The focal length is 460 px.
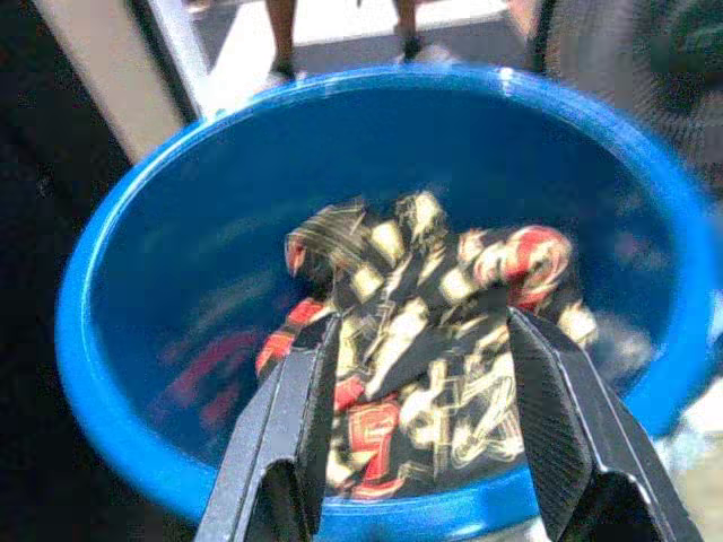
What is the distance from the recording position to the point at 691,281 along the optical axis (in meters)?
0.195

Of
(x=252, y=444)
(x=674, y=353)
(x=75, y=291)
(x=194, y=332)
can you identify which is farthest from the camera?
(x=194, y=332)

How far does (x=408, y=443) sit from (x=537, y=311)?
12.9 cm

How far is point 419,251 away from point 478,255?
52 mm

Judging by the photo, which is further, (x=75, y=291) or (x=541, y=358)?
(x=75, y=291)

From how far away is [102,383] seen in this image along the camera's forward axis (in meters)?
0.178

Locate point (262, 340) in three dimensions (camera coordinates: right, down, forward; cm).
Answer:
(-8.6, 5.6, 39.5)

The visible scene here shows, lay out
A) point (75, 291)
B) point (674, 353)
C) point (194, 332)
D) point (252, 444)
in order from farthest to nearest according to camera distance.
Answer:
point (194, 332), point (75, 291), point (674, 353), point (252, 444)

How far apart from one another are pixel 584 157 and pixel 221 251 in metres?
0.257

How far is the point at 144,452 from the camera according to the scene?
15.5cm

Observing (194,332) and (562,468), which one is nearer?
(562,468)

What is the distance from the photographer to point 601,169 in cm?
29.3

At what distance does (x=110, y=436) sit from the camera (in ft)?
0.522

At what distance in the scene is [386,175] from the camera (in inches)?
15.32

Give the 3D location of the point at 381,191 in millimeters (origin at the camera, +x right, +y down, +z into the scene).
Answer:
(15, -72, 398)

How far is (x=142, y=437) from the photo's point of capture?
15.9 cm

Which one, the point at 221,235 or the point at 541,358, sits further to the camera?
the point at 221,235

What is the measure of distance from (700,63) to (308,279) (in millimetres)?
429

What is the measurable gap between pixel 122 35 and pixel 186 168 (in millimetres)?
758

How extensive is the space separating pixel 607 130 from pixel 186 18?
1027 millimetres

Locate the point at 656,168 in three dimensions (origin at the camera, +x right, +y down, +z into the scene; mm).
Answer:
(156, -57, 245)

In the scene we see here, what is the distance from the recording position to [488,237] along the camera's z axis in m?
0.347

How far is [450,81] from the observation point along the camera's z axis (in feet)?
1.087
